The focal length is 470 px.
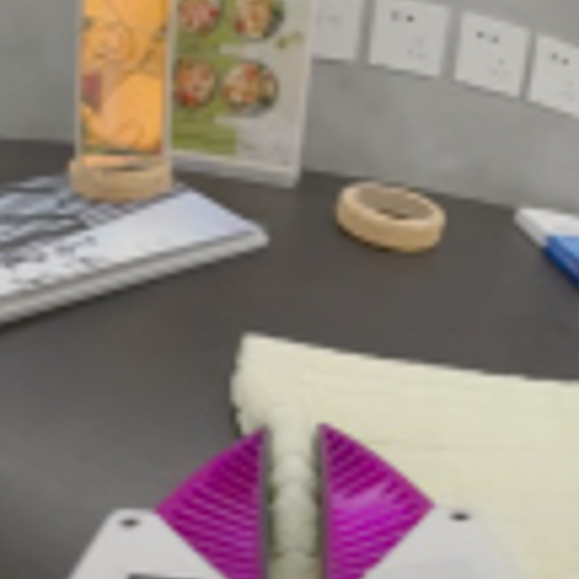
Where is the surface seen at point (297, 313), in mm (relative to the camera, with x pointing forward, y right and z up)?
(308, 5, -16)

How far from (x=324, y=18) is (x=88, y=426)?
484 millimetres

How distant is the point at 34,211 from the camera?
0.368m

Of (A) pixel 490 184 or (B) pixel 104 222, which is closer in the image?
(B) pixel 104 222

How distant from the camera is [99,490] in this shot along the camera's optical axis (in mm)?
173

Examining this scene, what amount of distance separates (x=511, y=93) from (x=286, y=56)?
27.7 centimetres

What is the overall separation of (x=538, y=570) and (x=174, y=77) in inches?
21.66

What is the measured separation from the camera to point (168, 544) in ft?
0.297

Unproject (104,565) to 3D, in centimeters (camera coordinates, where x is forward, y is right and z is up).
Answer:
(8.0, -3.8, -5.9)

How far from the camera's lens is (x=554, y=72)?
0.464 m

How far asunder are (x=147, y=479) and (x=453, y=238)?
373 millimetres

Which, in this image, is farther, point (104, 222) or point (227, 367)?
point (104, 222)

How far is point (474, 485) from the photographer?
0.181m

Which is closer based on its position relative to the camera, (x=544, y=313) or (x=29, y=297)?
(x=29, y=297)

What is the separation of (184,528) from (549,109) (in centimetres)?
59.3

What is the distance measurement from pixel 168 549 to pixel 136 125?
0.367m

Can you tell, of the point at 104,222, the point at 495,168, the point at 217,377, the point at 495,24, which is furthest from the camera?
the point at 495,168

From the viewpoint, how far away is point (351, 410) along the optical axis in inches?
8.66

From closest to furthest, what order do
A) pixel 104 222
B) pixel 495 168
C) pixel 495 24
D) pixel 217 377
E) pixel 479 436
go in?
pixel 479 436 < pixel 217 377 < pixel 104 222 < pixel 495 24 < pixel 495 168

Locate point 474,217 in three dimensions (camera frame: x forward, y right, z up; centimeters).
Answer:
(50.9, 21.4, 8.1)

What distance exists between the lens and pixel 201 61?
18.70 inches

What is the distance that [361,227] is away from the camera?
405 mm

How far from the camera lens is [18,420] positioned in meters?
0.194
